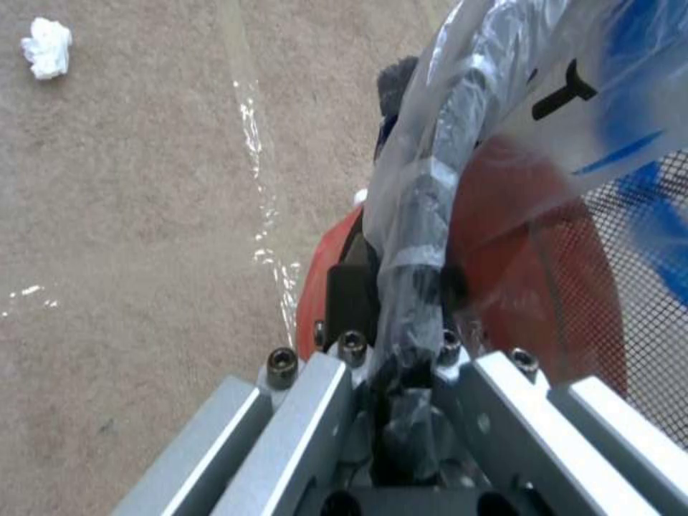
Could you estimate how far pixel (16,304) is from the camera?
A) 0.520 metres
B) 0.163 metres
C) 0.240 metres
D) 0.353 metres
D
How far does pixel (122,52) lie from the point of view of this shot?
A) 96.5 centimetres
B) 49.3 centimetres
B
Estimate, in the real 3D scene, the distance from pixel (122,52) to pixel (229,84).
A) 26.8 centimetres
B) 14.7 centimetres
B
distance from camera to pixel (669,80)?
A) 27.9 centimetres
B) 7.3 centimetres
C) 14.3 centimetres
C
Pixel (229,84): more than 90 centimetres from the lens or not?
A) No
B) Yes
A
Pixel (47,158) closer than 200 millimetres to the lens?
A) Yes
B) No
B
